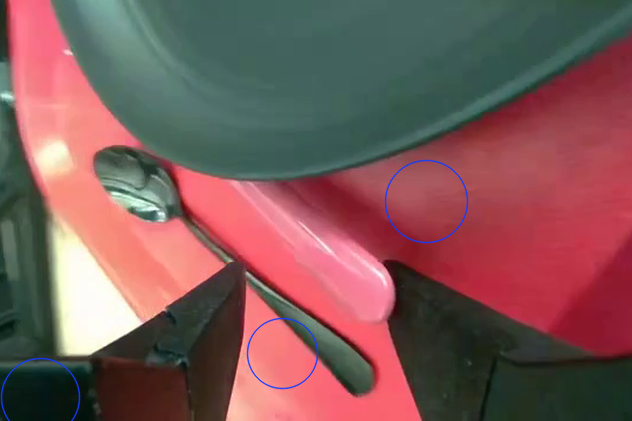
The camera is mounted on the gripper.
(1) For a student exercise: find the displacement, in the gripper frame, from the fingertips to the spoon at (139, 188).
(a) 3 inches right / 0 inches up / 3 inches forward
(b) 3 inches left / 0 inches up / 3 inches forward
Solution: b
